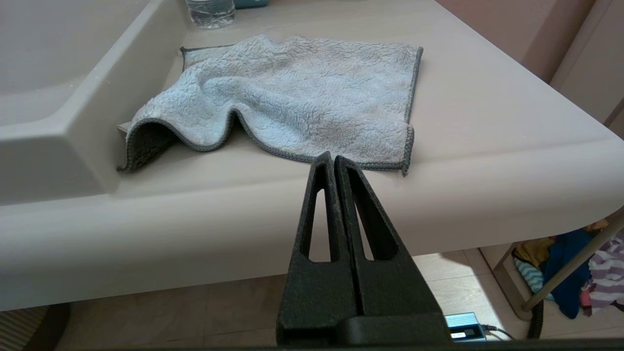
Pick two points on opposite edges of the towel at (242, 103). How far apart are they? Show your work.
True span ~ 21.4 cm
Endpoints: (148, 102), (411, 106)
Span in pixels = sqrt((411 - 148)**2 + (106 - 102)**2) = 263 px
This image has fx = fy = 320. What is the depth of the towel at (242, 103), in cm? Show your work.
Depth = focal length * true span / span in pixels = 320 * 21.4 / 263 = 26.0 cm
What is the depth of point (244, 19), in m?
0.451
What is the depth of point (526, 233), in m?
0.239
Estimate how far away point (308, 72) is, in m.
0.322
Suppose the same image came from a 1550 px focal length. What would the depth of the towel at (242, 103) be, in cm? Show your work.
Depth = focal length * true span / span in pixels = 1550 * 21.4 / 263 = 126.1 cm
